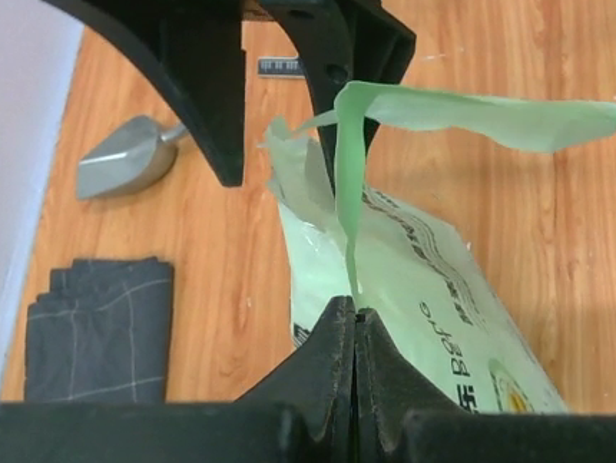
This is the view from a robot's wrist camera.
Checking: how far is the surface at <387, 260> from my camera right now? I need it in cm. Just the number.
21.6
How much more remote from the camera is the surface at <20, 7> than the surface at <345, 2>? I need it in cm. Just the number.
61.1
Farther one, the surface at <280, 245> or the surface at <321, 78>?
surface at <280, 245>
Quick one: depth of the surface at <307, 245>? I need it in cm. Just the number.
20.8
need distance the surface at <345, 2> to the surface at <407, 35>
I need it in cm. Just the number.
6.0
Find the distance between the surface at <407, 35> and the camera. I need it in cm. Just the number.
22.5
